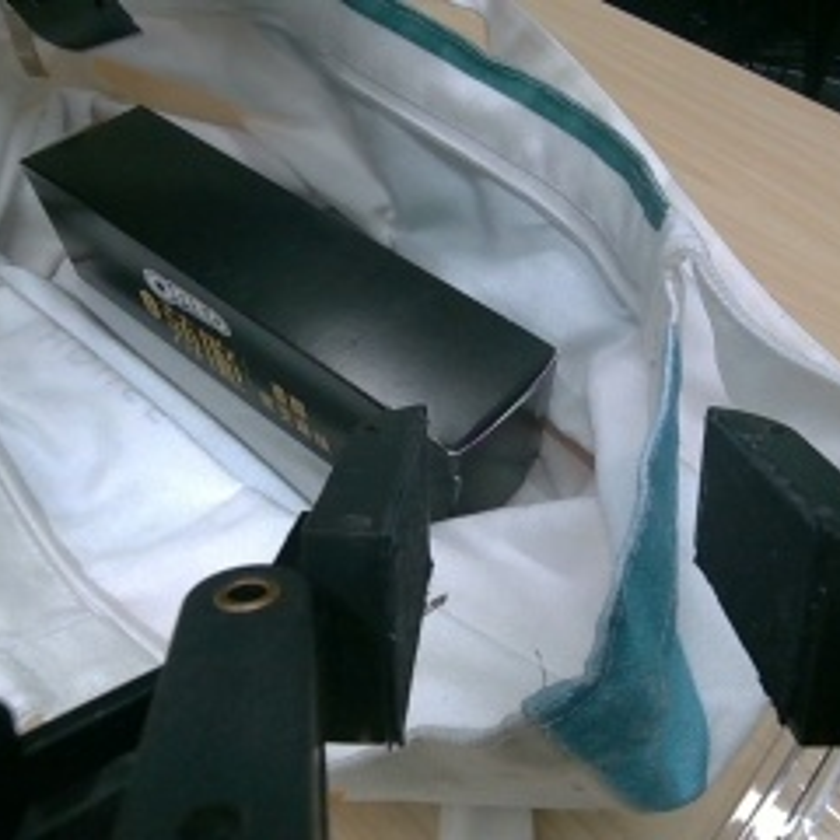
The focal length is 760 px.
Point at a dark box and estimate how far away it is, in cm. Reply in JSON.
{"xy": [239, 285], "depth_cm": 22.3}
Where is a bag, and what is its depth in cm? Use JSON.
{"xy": [64, 491], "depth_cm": 22.0}
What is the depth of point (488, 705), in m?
0.166
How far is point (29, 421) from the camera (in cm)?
22.8
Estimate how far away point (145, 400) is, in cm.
23.9
